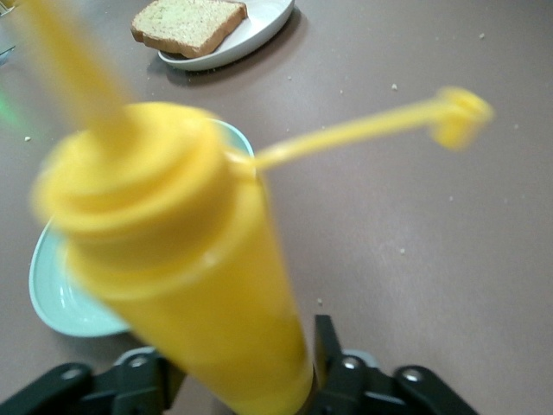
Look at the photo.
**Question:** How far to go forward till I'm level with the bread seen at [188, 28]?
A: 20.1 cm
B: 31.0 cm
C: 13.0 cm
D: 8.5 cm
**Answer:** B

**Question:** What side-to-side motion aligns the claw with the bread seen at [188, 28]?
A: right: 10.5 cm
B: left: 10.5 cm
**Answer:** B

**Question:** Tell me the along-axis distance from the gripper's tips to the round mint-green plate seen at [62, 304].
A: 7.3 cm
B: 4.4 cm
**Answer:** A

**Question:** How far do you have to raise or lower the gripper, in its own frame, to point straight at the bread seen at [188, 28]?
A: up: 26.6 cm
B: down: 26.6 cm
**Answer:** A

